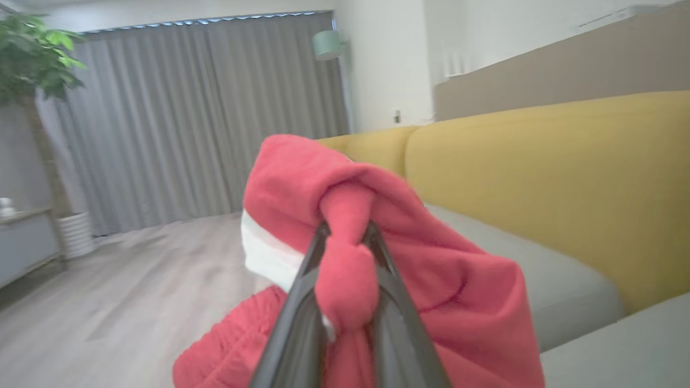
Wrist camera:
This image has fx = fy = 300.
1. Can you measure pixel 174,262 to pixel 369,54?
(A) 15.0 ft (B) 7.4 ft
B
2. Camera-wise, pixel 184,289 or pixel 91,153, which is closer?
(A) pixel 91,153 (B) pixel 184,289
B
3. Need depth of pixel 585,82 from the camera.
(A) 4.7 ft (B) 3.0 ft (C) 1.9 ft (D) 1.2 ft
B
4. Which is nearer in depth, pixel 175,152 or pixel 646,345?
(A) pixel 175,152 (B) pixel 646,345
B
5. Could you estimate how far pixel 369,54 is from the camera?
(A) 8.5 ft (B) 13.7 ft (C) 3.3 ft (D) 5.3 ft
A
